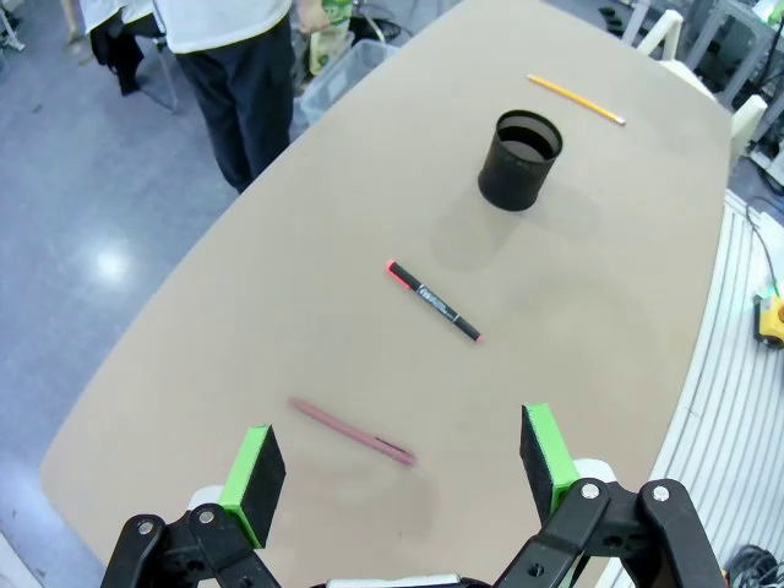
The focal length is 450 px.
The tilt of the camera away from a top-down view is 23°.
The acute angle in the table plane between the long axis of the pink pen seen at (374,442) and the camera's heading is 69°.
